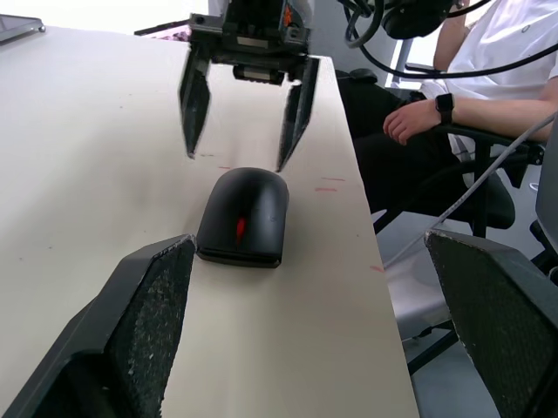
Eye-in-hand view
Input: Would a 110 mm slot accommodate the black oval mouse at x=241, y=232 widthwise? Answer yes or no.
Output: Yes
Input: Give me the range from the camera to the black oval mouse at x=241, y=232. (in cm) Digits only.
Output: 22.6
